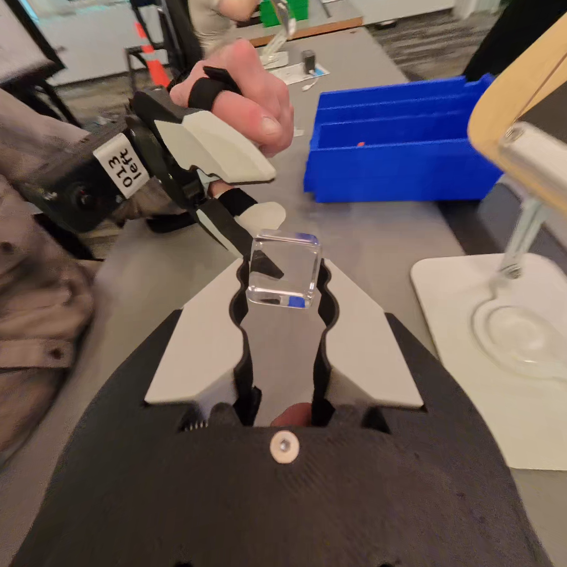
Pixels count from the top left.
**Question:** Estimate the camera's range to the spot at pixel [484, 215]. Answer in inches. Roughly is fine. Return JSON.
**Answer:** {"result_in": 14}

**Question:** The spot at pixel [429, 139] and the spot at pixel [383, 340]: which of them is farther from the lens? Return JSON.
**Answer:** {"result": "spot at pixel [429, 139]"}

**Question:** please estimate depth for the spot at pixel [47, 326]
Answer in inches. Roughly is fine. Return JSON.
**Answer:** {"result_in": 11}

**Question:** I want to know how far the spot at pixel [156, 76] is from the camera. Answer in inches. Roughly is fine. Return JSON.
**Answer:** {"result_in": 107}

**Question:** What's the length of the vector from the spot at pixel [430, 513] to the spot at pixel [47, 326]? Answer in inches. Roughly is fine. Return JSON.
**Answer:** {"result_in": 16}

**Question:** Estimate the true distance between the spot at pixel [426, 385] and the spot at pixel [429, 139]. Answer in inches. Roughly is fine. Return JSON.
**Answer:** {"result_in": 23}

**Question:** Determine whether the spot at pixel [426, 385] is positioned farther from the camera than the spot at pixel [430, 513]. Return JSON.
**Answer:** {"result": true}

